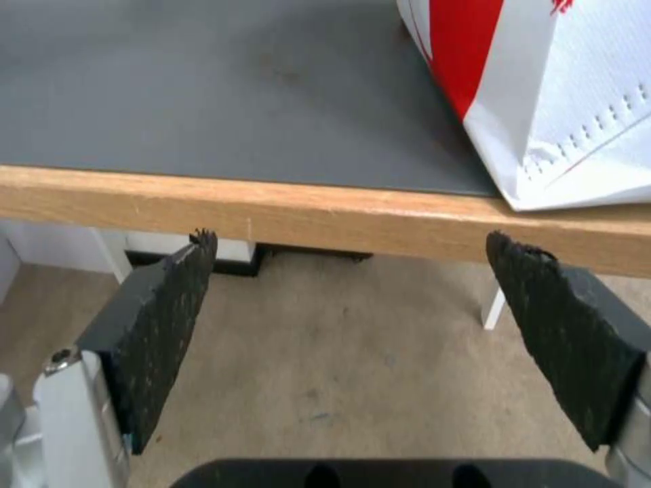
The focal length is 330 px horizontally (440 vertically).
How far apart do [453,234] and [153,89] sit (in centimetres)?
24.2

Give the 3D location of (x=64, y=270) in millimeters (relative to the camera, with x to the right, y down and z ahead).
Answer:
(-1012, 81, 1263)

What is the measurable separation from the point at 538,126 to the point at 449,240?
5.7 centimetres

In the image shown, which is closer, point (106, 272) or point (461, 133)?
point (461, 133)

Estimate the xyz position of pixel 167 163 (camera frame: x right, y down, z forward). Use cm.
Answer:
(-10.6, -4.0, 22.0)

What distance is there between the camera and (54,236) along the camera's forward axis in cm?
121.2

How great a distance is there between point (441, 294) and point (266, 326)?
0.605 meters

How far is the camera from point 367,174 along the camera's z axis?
195 mm

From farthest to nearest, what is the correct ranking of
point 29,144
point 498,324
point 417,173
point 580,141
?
point 498,324, point 29,144, point 417,173, point 580,141

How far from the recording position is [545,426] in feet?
2.951

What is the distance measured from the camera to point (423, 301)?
1132 mm

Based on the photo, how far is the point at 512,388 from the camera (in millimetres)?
958

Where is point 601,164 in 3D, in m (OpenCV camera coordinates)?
(0.129, -0.028, 0.153)

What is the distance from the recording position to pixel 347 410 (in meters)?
0.928

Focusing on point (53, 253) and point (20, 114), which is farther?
point (53, 253)

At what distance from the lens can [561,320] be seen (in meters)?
0.088

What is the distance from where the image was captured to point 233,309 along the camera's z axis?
3.673ft

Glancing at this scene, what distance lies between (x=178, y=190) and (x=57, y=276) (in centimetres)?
140.0

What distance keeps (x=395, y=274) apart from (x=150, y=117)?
3.423ft

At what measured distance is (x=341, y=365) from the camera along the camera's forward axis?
3.273ft

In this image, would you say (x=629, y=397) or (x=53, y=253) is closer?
(x=629, y=397)

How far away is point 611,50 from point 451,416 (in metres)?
0.915

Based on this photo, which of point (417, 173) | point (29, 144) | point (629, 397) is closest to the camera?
point (629, 397)
